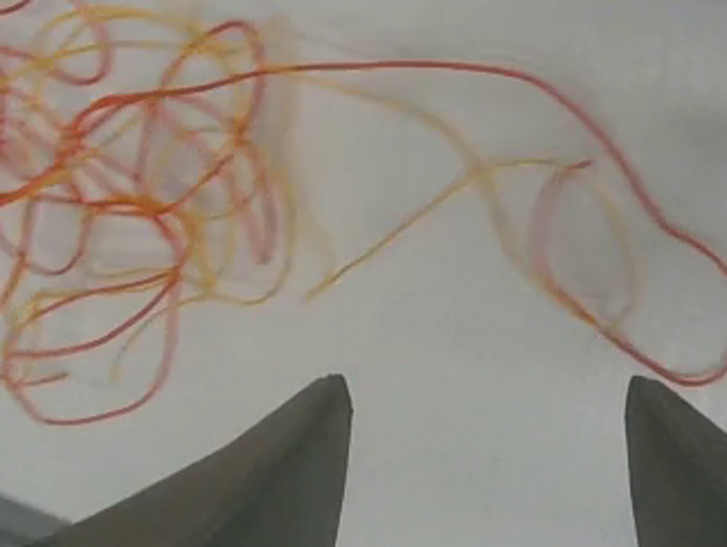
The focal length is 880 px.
more remote of point 61,444 and point 581,309 = point 61,444
depth of point 331,500 = 0.139 metres
point 620,196 vs point 424,417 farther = point 424,417
lens-to-point 104,66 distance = 0.347 metres
